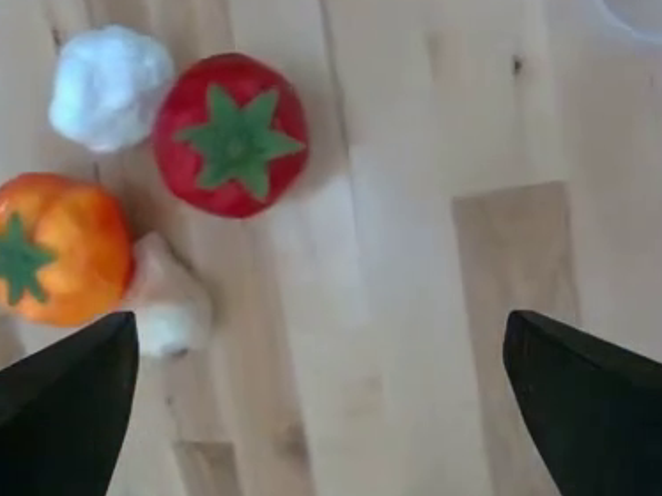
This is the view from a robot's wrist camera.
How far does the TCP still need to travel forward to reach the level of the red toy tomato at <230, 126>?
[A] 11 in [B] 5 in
[B] 5 in
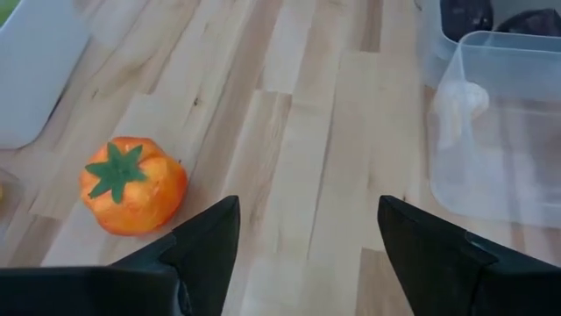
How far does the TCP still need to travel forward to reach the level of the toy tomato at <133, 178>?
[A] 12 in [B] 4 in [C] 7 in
[B] 4 in
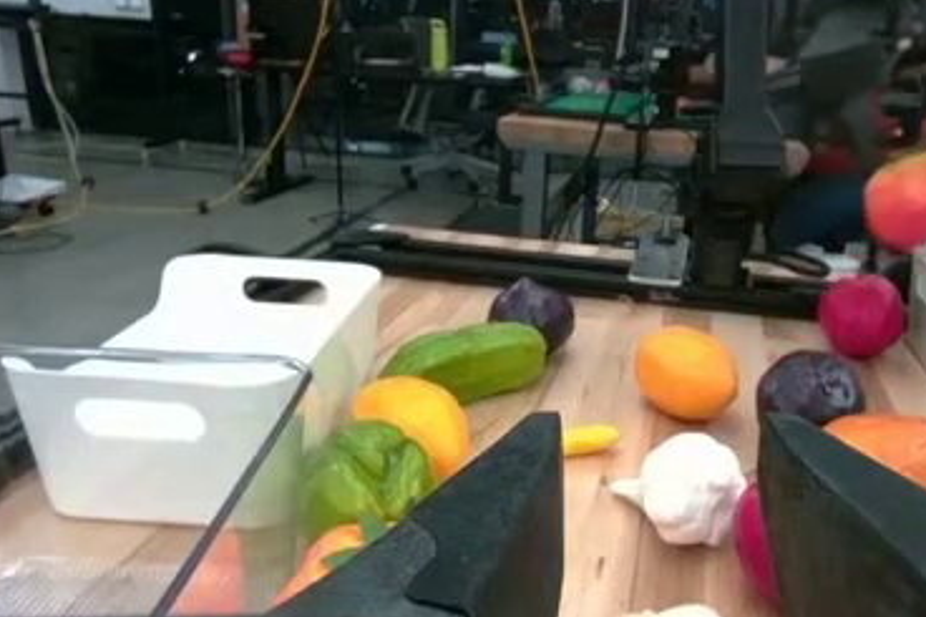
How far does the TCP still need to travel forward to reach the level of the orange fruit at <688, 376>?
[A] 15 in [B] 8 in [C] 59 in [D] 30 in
[A] 15 in
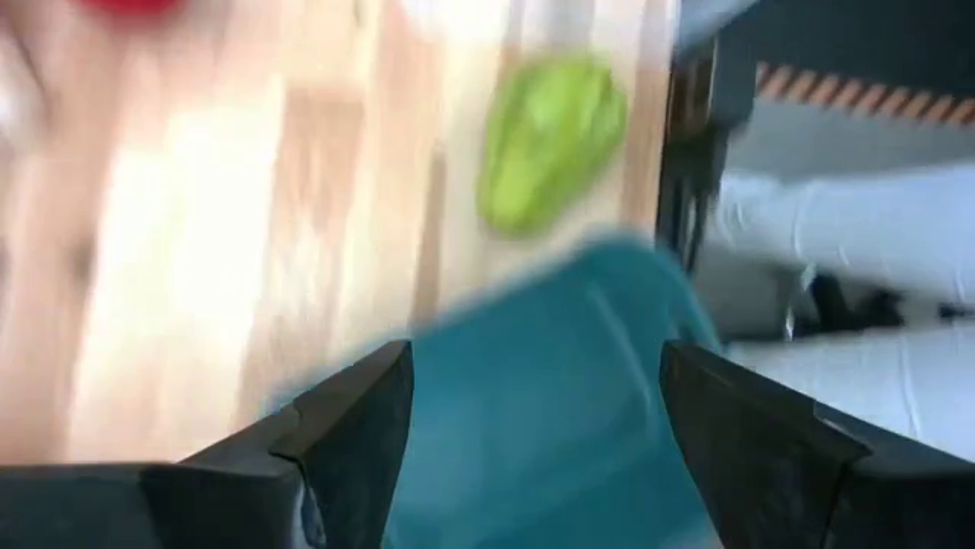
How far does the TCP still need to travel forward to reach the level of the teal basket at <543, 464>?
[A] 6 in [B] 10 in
[A] 6 in
